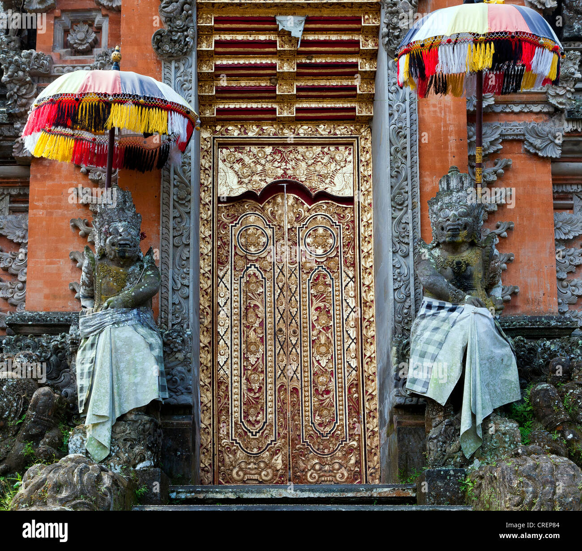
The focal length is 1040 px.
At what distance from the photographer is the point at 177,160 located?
11.9m

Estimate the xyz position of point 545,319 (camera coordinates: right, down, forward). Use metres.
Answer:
(2.87, 0.49, 11.72)

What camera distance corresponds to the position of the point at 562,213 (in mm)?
12656

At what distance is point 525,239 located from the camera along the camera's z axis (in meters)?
12.2

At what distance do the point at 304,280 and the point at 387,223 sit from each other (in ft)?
4.68

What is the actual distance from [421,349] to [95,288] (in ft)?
11.2

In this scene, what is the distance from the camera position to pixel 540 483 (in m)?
8.34

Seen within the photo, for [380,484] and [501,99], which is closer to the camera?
[380,484]

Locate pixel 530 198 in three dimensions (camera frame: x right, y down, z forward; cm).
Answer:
(284, -91, 1229)

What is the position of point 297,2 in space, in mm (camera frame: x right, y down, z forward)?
(83, -3277, 12445)

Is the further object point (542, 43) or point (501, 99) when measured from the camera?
point (501, 99)

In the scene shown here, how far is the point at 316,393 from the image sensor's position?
12258 millimetres

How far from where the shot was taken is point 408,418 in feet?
36.6

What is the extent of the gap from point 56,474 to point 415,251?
4958 mm

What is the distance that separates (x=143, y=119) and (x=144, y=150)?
3.10 ft

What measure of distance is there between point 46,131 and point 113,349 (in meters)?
2.87

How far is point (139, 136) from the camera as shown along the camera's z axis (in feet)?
38.5

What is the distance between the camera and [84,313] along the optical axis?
10562 mm

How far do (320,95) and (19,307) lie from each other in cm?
449
